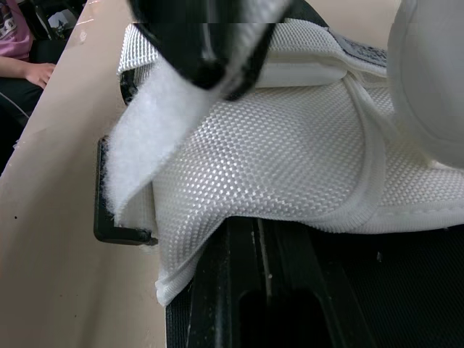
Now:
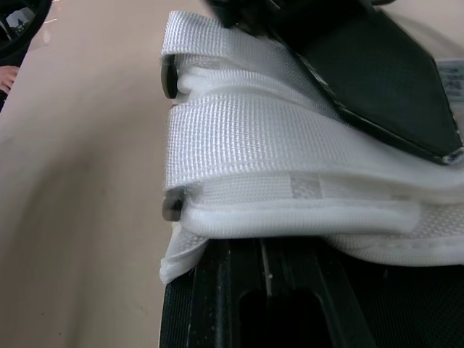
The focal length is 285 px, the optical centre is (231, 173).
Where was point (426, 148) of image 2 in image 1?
moved
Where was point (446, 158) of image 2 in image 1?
out of view
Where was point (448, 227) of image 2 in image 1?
moved
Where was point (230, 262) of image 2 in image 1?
on the gripper
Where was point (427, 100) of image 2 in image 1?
out of view
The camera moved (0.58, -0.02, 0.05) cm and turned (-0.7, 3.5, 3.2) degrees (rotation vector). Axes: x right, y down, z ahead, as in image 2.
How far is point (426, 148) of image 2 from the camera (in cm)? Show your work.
Match in image 1: it moved, so can't triangulate
Estimated depth ~ 6.3 cm
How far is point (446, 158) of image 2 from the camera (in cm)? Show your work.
Match in image 1: out of view, so can't triangulate
Estimated depth ~ 6.2 cm
